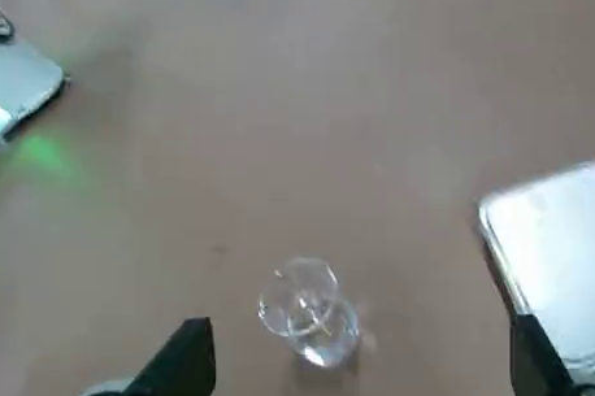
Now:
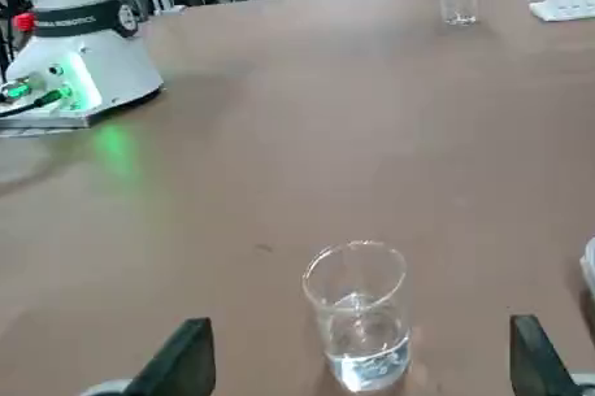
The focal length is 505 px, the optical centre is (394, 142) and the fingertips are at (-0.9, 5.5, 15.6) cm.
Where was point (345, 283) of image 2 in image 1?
[295, 293]
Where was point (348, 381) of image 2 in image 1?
[317, 360]
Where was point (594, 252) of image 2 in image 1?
[485, 212]
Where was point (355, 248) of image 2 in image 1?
[295, 265]
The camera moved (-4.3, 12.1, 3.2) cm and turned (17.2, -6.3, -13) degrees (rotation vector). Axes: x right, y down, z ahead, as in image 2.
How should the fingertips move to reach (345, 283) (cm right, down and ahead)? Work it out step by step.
Same point in image 1: (295, 293)
Lens distortion: small
With the camera's turn undone = (295, 293) rotated by (-17.2, 6.3, 13) degrees = (288, 449)
Disparity in y = 449 - 283 = 166 px
Pixels from centre = 449 - 142 = 307 px
Depth = (focal length · move down - pixels from centre · move ahead) / disparity = (505 · 12.1 - 307 · 3.2) / 166 = (6110.5 - 982.4) / 166 = 5128.1 / 166 = 30.9 cm
Right of the camera = (x - centre x) · depth / focal length = (345 - 394) · 30.9 / 505 = -3.0 cm
Down from the camera = (y - centre y) · depth / focal length = (283 - 142) · 30.9 / 505 = 8.6 cm
Offset = (right, down, depth) - fingertips = (-3.0, 8.6, 30.9) - (-0.9, 5.5, 15.6) = (-2.1, 3.1, 15.3) cm
Is that point where the fingertips would close? no
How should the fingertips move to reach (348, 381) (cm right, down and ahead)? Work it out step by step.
Same point in image 1: (317, 360)
Lens distortion: small
With the camera's turn undone = (317, 360) rotated by (-17.2, 6.3, 13) degrees = (289, 543)
Disparity in y = 543 - 381 = 162 px
Pixels from centre = 543 - 142 = 401 px
Depth = (focal length · move down - pixels from centre · move ahead) / disparity = (505 · 12.1 - 401 · 3.2) / 162 = (6110.5 - 1283.2) / 162 = 4827.3 / 162 = 29.8 cm
Right of the camera = (x - centre x) · depth / focal length = (348 - 394) · 29.8 / 505 = -2.7 cm
Down from the camera = (y - centre y) · depth / focal length = (381 - 142) · 29.8 / 505 = 14.1 cm
Offset = (right, down, depth) - fingertips = (-2.7, 14.1, 29.8) - (-0.9, 5.5, 15.6) = (-1.8, 8.6, 14.2) cm
Is that point where the fingertips would close? no
